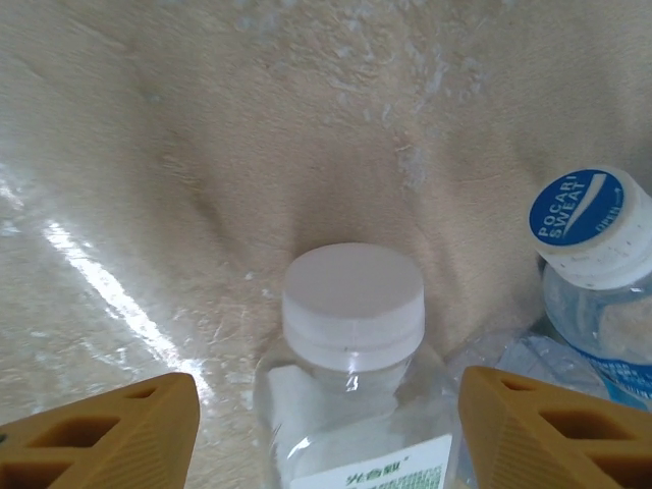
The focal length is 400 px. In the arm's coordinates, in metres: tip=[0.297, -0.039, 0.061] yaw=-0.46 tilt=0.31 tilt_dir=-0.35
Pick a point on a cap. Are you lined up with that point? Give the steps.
Cap: pixel (354, 311)
Spot straight below the gripper: (316, 366)
Offset right in the picture ≈ 0.009 m
Offset up in the picture ≈ 0.015 m
Picture right, in the arm's axes = (cos(yaw), sin(yaw)) = (cos(-0.46), sin(-0.46)) = (0.896, -0.444)
Picture up, in the arm's axes = (-sin(yaw), cos(yaw)) = (0.444, 0.896)
Move = offset right * picture right + offset up * picture up = 0.009 * (0.896, -0.444) + 0.015 * (0.444, 0.896) = (0.015, 0.009) m
Goal = tip + move = (0.297, -0.039) + (0.015, 0.009) = (0.312, -0.030) m
Length of the move = sqrt(0.015^2 + 0.009^2) = 0.017 m
Lined up (within 0.02 m)? 0.017 < 0.02, so yes
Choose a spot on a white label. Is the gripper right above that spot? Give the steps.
White label: pixel (415, 468)
Spot straight below the gripper: (316, 366)
Offset right in the picture ≈ 0.031 m
Offset up in the picture ≈ -0.046 m
Picture right, in the arm's axes = (cos(yaw), sin(yaw)) = (cos(-0.46), sin(-0.46)) = (0.896, -0.444)
Picture up, in the arm's axes = (-sin(yaw), cos(yaw)) = (0.444, 0.896)
Move = offset right * picture right + offset up * picture up = 0.031 * (0.896, -0.444) + (-0.046) * (0.444, 0.896) = (0.007, -0.055) m
Goal = tip + move = (0.297, -0.039) + (0.007, -0.055) = (0.304, -0.094) m
Length of the move = sqrt(0.007^2 + (-0.055)^2) = 0.055 m
Lined up (within 0.02 m)? 0.055 >= 0.02, so no
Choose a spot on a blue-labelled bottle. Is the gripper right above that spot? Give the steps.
Blue-labelled bottle: pixel (592, 216)
Spot straight below the gripper: (316, 366)
Offset right in the picture ≈ 0.074 m
Offset up in the picture ≈ 0.033 m
Picture right, in the arm's axes = (cos(yaw), sin(yaw)) = (cos(-0.46), sin(-0.46)) = (0.896, -0.444)
Picture up, in the arm's axes = (-sin(yaw), cos(yaw)) = (0.444, 0.896)
Move = offset right * picture right + offset up * picture up = 0.074 * (0.896, -0.444) + 0.033 * (0.444, 0.896) = (0.081, -0.003) m
Goal = tip + move = (0.297, -0.039) + (0.081, -0.003) = (0.378, -0.042) m
Length of the move = sqrt(0.081^2 + (-0.003)^2) = 0.081 m
Lined up (within 0.02 m)? 0.081 >= 0.02, so no
